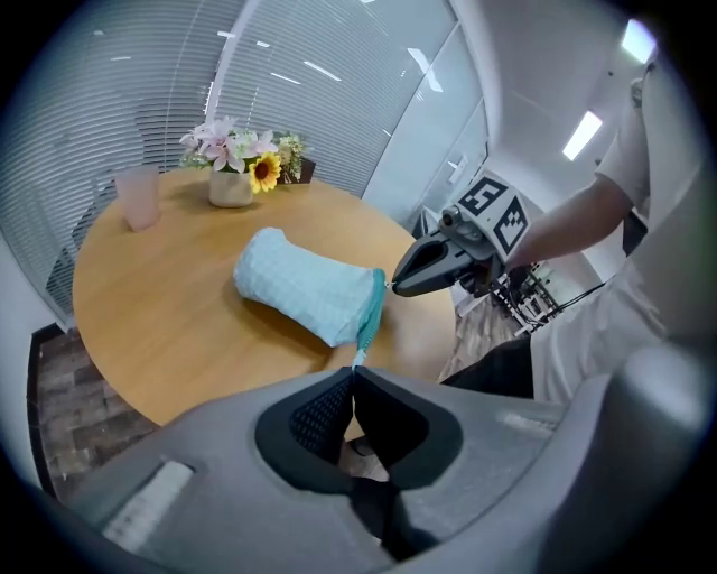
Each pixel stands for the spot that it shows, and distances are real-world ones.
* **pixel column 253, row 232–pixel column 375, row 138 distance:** 47 in
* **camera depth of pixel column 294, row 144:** 16 in
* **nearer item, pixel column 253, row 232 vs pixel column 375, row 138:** pixel column 253, row 232
